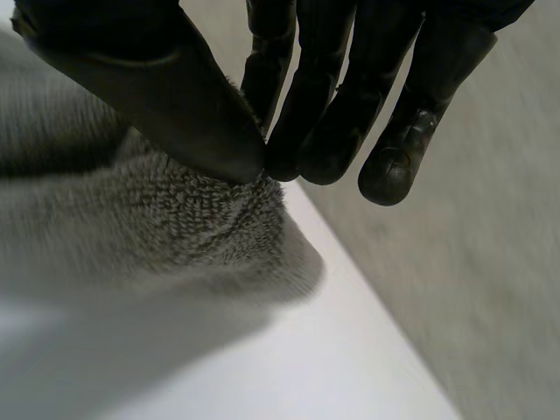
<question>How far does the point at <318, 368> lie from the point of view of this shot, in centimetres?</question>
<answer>41.7 cm</answer>
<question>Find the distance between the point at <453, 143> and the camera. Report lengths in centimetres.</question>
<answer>52.2 cm</answer>
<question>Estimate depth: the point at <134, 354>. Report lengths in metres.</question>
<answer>0.297 m</answer>
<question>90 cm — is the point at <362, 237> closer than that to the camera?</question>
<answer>yep</answer>
